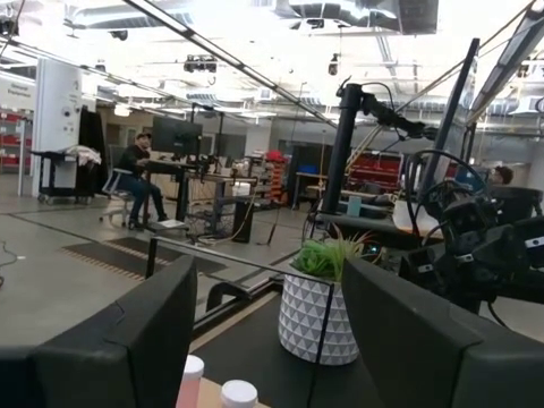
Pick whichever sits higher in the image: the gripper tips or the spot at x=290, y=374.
The gripper tips
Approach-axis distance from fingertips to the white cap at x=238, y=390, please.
About 5.4 inches
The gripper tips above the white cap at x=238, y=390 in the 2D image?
Yes
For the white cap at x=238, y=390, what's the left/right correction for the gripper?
Left: 0.4 inches
